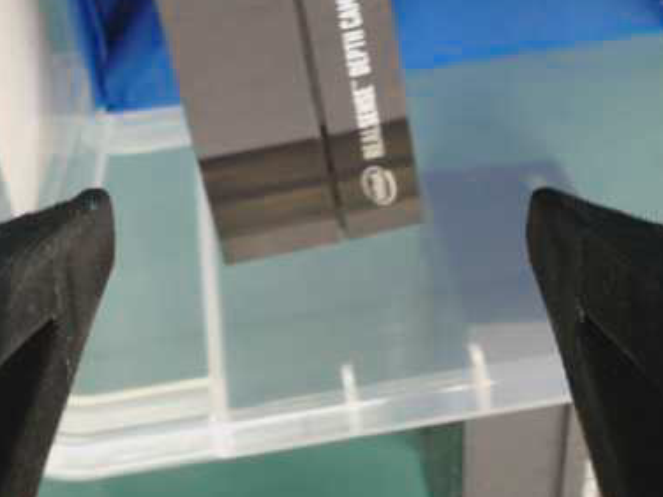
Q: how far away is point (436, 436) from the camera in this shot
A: roughly 0.438 m
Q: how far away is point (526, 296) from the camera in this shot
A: roughly 0.282 m
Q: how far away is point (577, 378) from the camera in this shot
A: roughly 0.142 m
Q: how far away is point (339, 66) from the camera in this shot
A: roughly 0.265 m
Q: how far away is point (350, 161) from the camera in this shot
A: roughly 0.279 m
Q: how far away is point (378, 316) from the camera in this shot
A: roughly 0.281 m
